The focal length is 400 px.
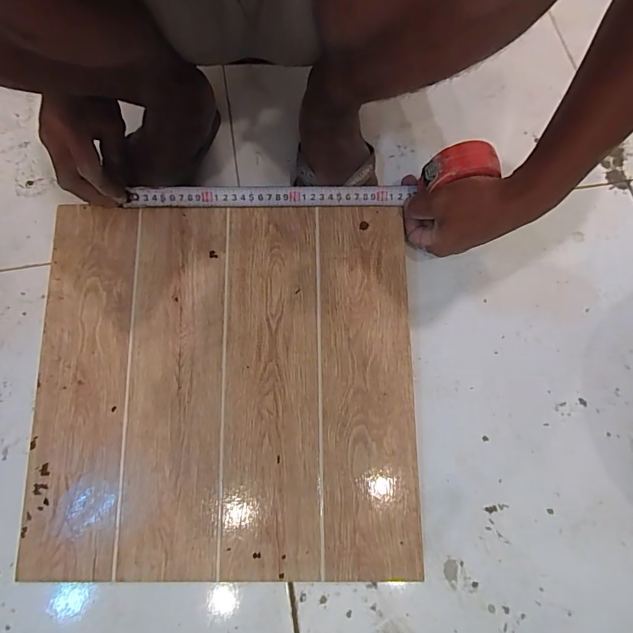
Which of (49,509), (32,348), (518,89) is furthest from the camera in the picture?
(518,89)

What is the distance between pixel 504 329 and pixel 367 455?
0.720 ft

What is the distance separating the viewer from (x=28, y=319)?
0.46 m

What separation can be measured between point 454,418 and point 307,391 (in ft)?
0.54

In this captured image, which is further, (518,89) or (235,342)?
(518,89)

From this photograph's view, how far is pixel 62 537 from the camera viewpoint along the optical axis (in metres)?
0.37

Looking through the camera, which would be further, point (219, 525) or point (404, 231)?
point (404, 231)

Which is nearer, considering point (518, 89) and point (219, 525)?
point (219, 525)

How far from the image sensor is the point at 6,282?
469 mm

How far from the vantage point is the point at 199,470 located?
0.39m

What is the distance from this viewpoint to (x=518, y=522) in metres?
0.40

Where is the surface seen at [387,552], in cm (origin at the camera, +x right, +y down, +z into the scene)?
(6.8, 23.0, 38.1)

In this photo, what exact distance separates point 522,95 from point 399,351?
1.415 ft

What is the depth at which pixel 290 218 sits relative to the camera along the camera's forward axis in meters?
0.46

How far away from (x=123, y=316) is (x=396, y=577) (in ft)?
1.26

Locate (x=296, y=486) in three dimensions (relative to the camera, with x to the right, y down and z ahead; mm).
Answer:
(-21, 171, 392)

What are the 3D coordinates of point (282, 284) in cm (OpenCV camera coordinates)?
(-3.9, -3.5, 43.7)

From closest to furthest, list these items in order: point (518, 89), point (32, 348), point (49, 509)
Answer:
point (49, 509) < point (32, 348) < point (518, 89)

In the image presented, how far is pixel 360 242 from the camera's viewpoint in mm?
452

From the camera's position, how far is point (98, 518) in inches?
14.80

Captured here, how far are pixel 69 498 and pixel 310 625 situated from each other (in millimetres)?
267

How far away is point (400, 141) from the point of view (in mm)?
552

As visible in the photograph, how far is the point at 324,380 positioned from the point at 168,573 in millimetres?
242
